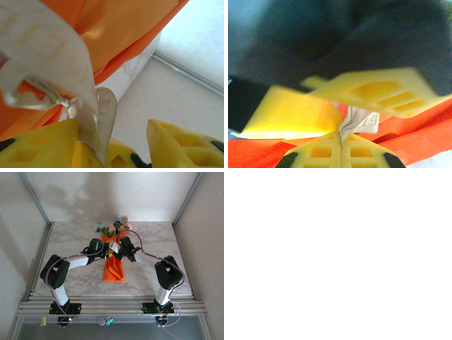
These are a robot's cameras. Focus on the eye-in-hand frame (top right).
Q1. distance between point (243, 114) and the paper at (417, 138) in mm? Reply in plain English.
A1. The vector from point (243, 114) to the paper at (417, 138) has a length of 141 millimeters.

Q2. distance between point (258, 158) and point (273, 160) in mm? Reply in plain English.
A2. The vector from point (258, 158) to point (273, 160) has a length of 14 millimeters.

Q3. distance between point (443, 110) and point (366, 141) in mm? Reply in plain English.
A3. The vector from point (443, 110) to point (366, 141) has a length of 117 millimeters.

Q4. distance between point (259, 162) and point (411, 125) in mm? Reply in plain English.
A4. The vector from point (259, 162) to point (411, 125) has a length of 151 millimeters.

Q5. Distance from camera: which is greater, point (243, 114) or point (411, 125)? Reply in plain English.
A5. Depth comparison of point (243, 114) and point (411, 125): the farther is point (411, 125).

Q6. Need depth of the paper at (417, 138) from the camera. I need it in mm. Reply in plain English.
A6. The distance between the lens and the paper at (417, 138) is 130 millimeters.

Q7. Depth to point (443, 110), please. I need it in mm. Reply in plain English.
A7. The scene depth at point (443, 110) is 144 millimeters.

